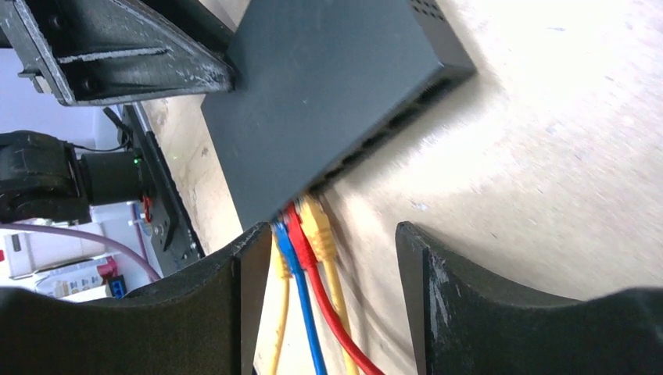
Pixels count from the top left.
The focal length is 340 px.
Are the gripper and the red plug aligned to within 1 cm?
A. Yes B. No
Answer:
B
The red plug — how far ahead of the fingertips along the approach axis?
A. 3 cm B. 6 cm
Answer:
A
